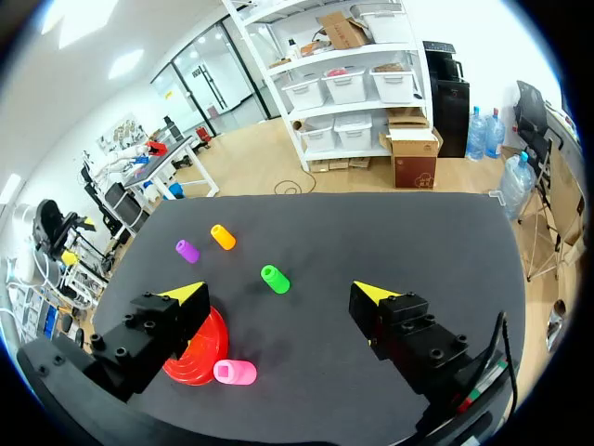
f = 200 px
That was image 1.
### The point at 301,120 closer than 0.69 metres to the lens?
no

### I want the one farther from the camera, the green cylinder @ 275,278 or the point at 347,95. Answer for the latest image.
point at 347,95

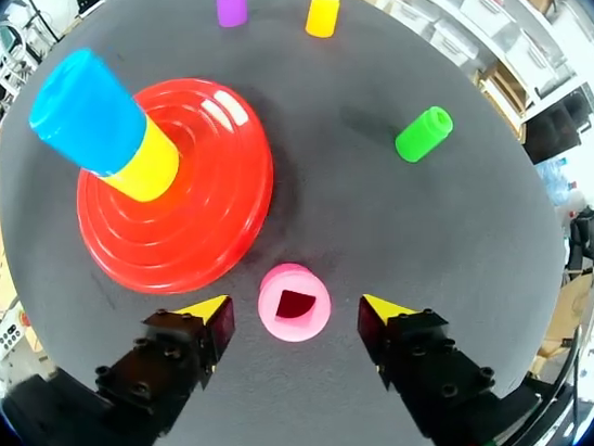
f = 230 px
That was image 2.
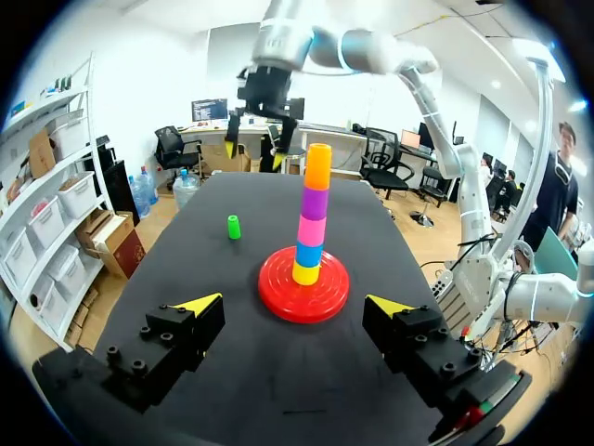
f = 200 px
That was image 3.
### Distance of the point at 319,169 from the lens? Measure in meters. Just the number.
0.25

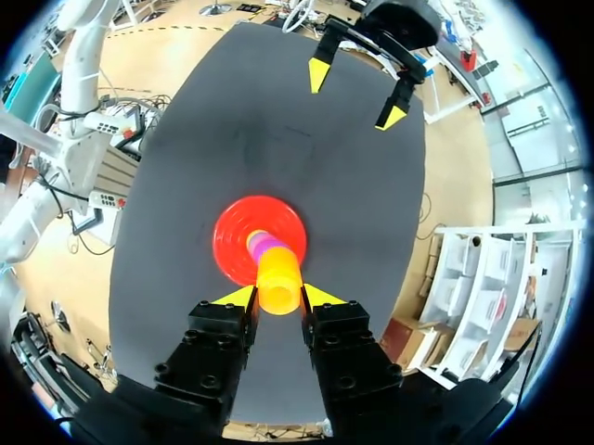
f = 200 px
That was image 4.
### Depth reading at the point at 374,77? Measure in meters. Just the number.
0.42

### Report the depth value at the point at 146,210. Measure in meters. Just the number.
0.32

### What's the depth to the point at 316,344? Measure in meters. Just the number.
0.07

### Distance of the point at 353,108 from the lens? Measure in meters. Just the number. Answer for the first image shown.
1.28

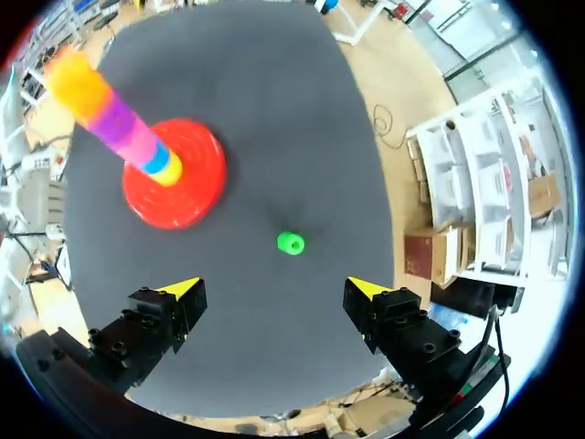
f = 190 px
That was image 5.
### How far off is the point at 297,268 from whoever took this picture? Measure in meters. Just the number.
0.29

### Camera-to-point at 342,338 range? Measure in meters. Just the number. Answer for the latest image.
0.30

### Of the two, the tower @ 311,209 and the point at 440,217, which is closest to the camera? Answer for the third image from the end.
tower @ 311,209

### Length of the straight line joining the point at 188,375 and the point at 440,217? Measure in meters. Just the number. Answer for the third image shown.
3.14

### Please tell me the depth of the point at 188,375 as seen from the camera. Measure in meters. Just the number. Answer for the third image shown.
0.19

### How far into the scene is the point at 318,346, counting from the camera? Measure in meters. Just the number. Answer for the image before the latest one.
0.07

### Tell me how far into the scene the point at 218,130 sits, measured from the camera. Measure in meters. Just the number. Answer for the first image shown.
4.07

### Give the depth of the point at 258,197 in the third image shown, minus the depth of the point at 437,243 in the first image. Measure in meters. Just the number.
0.43

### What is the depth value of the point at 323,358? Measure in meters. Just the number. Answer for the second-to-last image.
0.06

